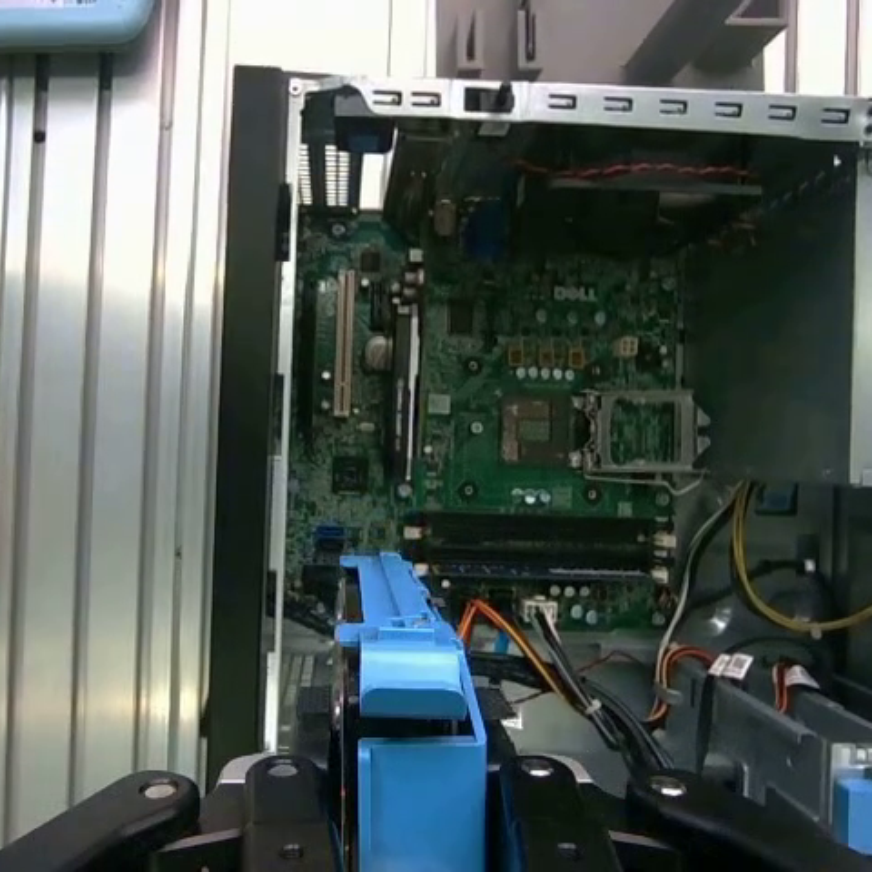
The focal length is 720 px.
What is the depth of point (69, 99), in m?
0.45
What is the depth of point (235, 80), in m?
0.28
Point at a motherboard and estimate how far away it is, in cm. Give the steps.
Pixel: (482, 422)
Edge pixels: (480, 595), (492, 254)
Size in the image = √((492 − 480)² + (595 − 254)²) = 341 px
Real size ≈ 20.4 cm
Distance from the camera = focal length × real size / size in the image = 720 × 20.4 / 341 = 43.1 cm
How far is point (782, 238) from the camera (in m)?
0.35
